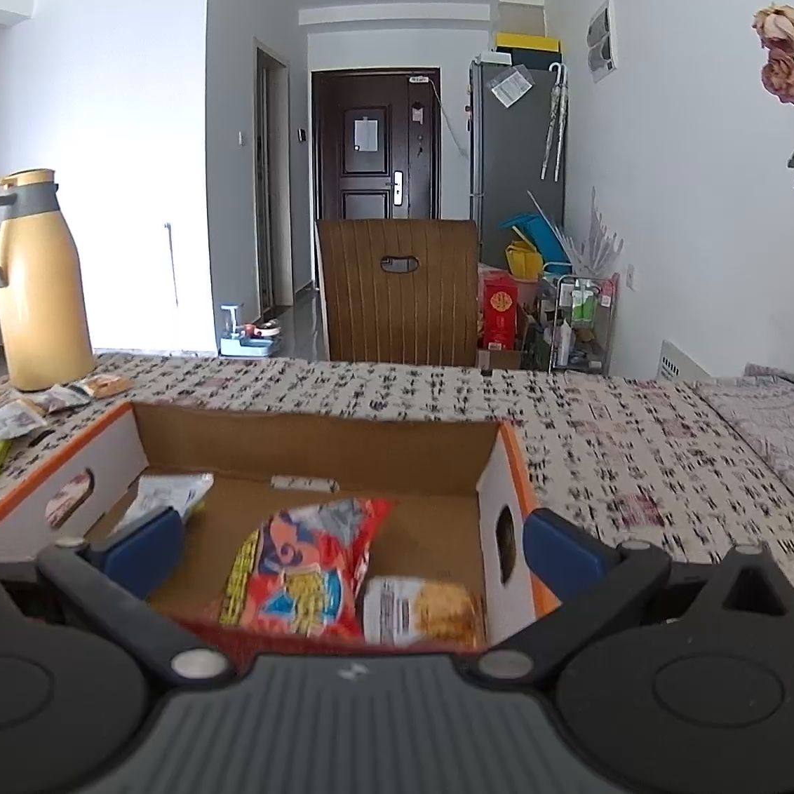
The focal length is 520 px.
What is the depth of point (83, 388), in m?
0.643
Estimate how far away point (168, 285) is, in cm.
287.5
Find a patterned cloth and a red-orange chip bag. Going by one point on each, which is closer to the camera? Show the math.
Patterned cloth: at (623, 456), depth: about 48.3 cm
Red-orange chip bag: at (296, 576), depth: about 29.9 cm
Compare the depths: 29.9 < 48.3
Closer to the camera: red-orange chip bag
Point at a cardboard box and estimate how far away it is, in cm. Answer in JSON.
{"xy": [456, 482], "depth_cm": 42.5}
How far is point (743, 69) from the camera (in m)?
0.800
